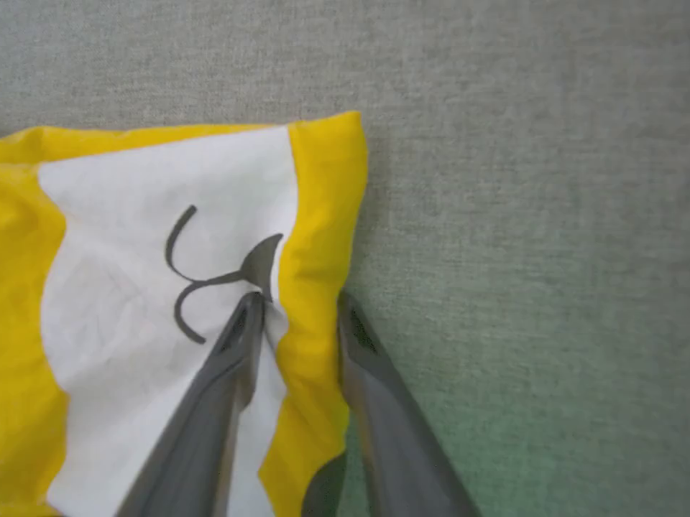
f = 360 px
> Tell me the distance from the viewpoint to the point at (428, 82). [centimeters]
About 9.5 centimeters from the camera.
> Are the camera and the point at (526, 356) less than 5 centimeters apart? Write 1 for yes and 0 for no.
0
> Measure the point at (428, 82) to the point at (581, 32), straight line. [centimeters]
That's roughly 3.8 centimeters.
